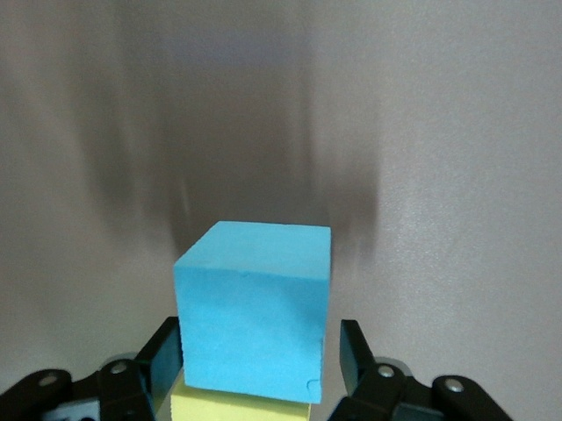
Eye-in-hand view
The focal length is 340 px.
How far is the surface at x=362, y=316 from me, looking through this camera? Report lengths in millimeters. 190 millimeters.
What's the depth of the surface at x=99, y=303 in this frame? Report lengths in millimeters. 213 millimeters.
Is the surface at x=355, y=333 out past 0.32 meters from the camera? No.
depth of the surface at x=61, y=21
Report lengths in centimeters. 16.7 centimeters.
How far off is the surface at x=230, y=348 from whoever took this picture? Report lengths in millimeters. 132 millimeters.
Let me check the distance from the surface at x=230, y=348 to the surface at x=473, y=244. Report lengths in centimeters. 12.7 centimeters.
